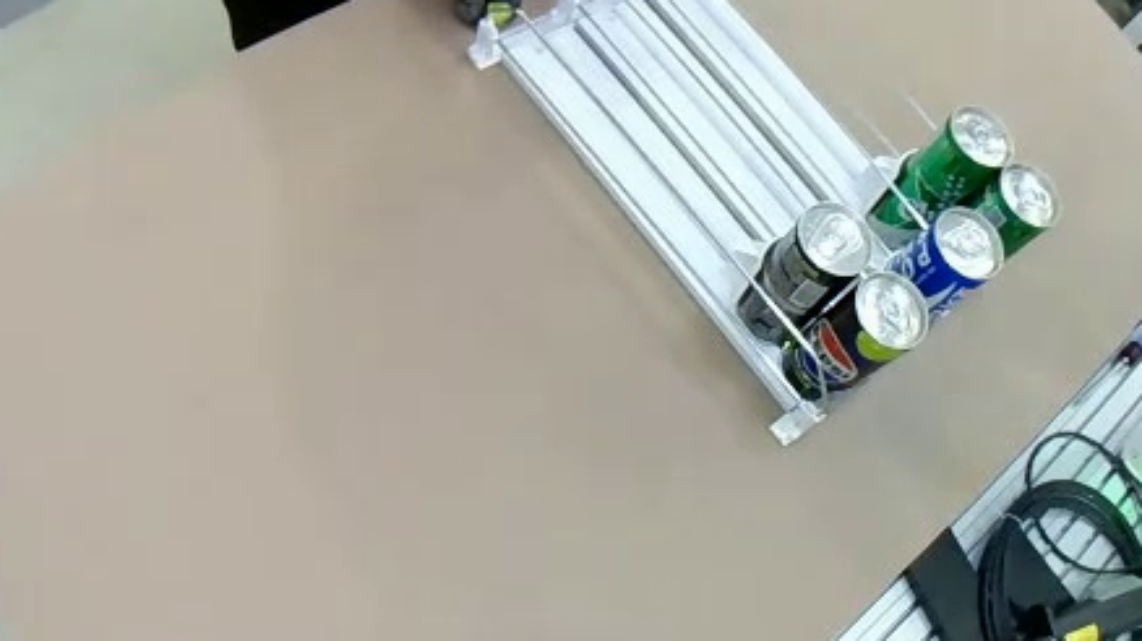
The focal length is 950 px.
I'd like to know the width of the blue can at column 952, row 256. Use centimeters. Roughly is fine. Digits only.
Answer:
6
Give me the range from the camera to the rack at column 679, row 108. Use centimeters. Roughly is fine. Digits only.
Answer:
71
